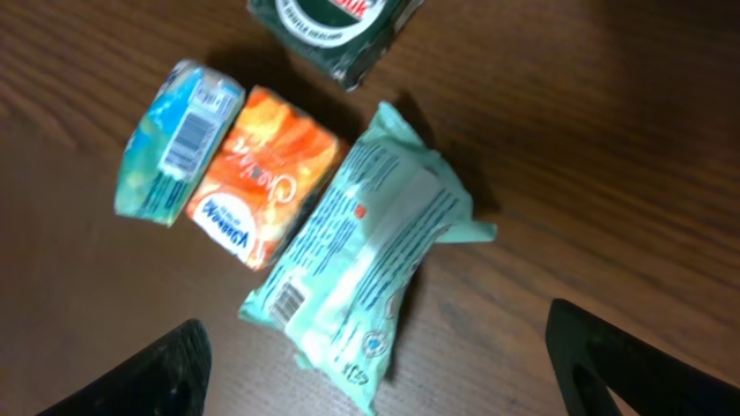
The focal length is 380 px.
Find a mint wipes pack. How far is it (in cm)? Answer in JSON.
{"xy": [394, 208], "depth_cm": 15.7}
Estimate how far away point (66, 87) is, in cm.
23.7
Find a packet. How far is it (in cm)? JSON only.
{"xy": [191, 113], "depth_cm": 16.6}
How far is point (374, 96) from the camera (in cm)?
19.3
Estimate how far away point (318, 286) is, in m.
0.167
